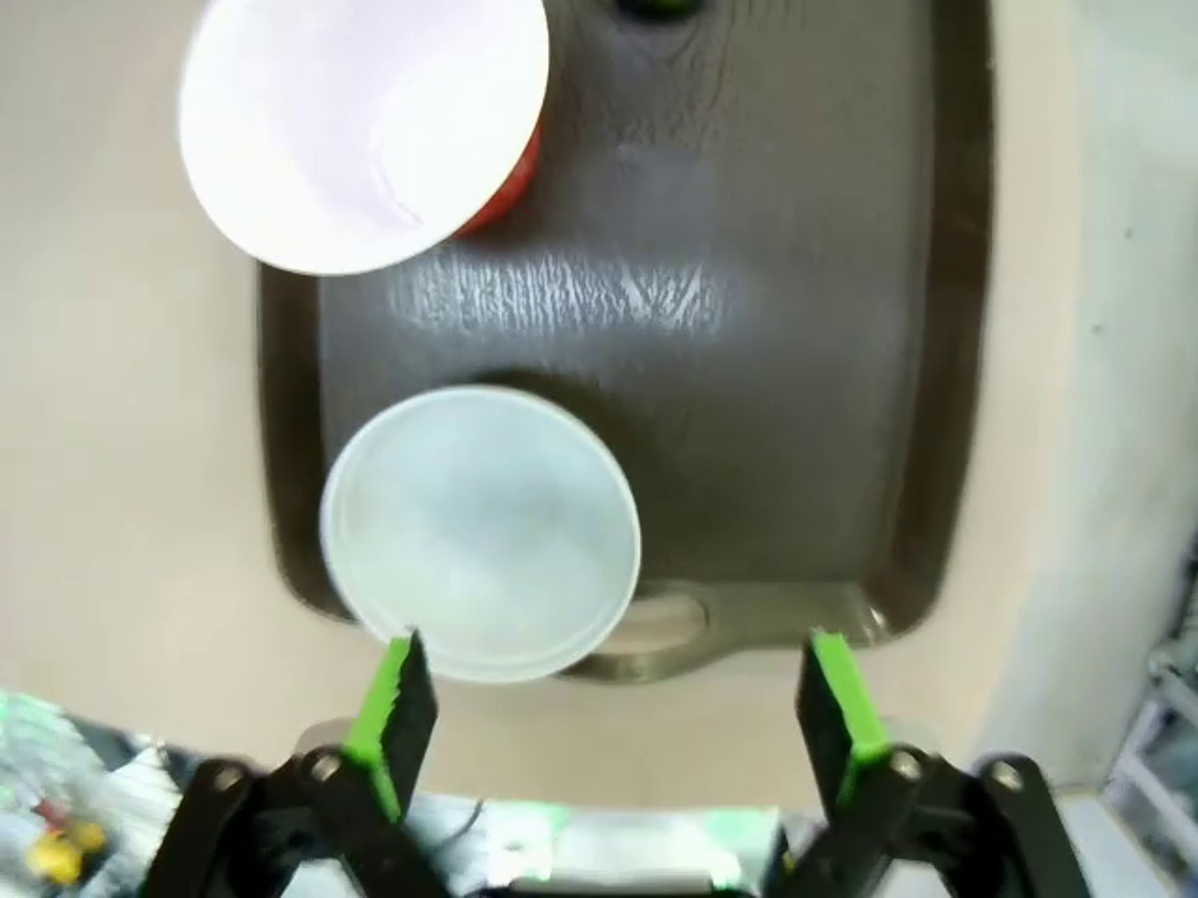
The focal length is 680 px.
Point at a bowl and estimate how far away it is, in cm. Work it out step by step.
Location: (480, 532)
Edges: (321, 535), (641, 535)
Size in pixels = 641 - 321 = 320 px
Real size ~ 11.8 cm
Distance from the camera = focal length * real size / size in pixels = 680 * 11.8 / 320 = 25.1 cm
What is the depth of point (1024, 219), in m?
0.243
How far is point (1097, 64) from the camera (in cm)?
94.7
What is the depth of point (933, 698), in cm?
31.3
